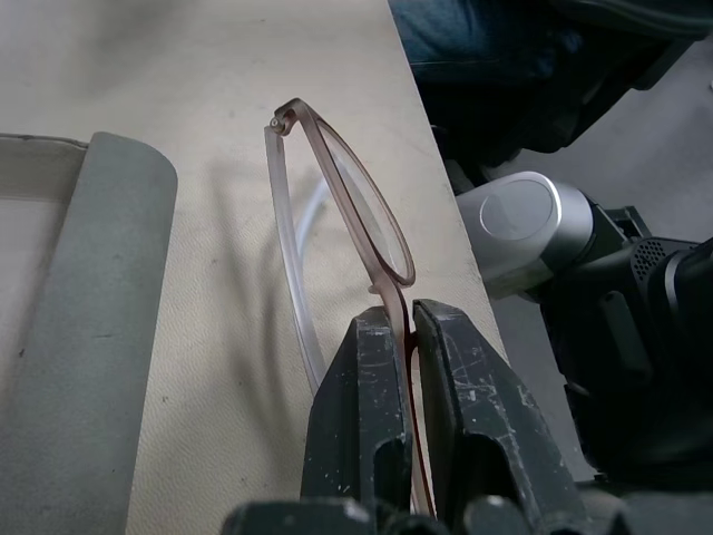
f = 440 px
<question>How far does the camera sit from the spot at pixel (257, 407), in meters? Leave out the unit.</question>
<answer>0.115</answer>
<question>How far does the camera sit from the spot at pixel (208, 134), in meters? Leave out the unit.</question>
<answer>0.152</answer>
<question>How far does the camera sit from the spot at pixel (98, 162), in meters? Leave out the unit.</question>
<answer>0.107</answer>
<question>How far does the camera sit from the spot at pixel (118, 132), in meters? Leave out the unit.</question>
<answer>0.145</answer>
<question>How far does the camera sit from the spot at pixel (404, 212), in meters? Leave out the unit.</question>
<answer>0.155</answer>
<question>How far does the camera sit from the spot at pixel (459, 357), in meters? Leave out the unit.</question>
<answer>0.073</answer>
